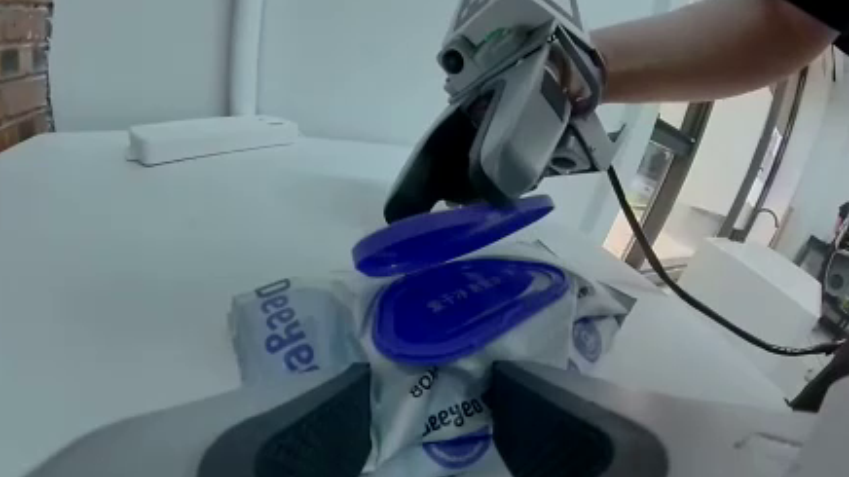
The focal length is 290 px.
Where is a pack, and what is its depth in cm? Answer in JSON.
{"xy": [287, 328], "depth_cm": 10.7}
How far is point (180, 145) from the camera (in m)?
0.276
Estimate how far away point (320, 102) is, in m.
0.472
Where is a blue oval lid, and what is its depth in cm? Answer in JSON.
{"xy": [452, 236], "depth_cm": 11.5}
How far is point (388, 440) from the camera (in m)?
0.085
